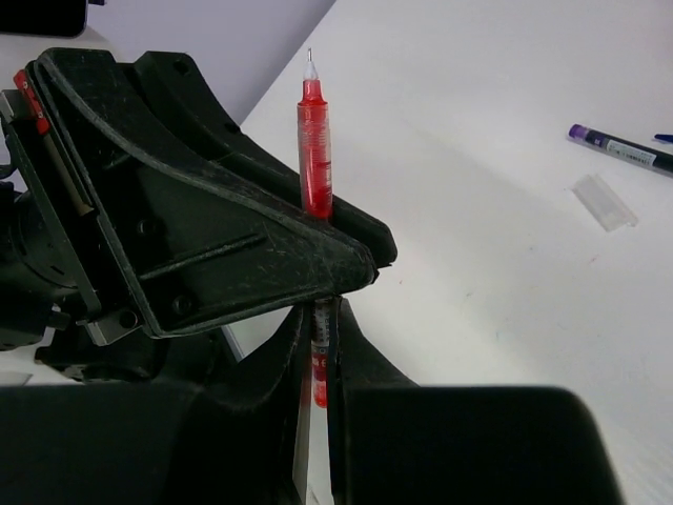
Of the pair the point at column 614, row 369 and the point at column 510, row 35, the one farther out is the point at column 510, row 35.
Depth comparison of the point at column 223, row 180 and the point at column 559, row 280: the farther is the point at column 559, row 280.
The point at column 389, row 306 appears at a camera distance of 33 cm.
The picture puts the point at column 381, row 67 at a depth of 45 cm.
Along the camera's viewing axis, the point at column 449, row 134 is 36 cm out.
